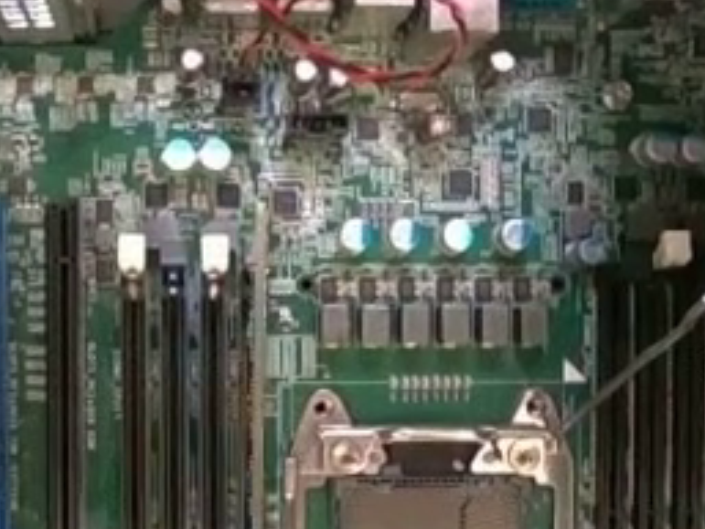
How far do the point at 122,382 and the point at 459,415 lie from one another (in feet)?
0.295

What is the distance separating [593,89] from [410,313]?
0.258 feet

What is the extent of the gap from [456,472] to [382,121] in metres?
0.095

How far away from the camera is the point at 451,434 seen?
0.289 metres

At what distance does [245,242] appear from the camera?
0.286m

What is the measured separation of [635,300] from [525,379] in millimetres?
35

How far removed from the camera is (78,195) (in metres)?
0.281

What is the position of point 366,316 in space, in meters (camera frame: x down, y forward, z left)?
(0.014, 0.284, -0.003)

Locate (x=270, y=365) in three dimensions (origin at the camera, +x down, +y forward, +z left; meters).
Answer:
(0.027, 0.285, 0.022)

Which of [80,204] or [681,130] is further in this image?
[681,130]

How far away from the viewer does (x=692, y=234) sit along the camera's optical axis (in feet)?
0.998

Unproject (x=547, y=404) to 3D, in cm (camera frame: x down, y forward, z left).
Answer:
(3.8, 29.6, -5.1)

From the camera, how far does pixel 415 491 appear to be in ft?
0.943

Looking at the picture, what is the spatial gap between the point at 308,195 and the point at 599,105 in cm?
8.1

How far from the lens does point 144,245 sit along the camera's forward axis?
0.265m

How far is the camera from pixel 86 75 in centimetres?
28.4

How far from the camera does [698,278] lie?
30.1cm

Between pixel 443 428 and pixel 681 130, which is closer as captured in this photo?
pixel 443 428

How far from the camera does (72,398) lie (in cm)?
26.8

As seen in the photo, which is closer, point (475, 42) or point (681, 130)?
point (475, 42)

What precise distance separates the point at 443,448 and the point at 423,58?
0.336ft
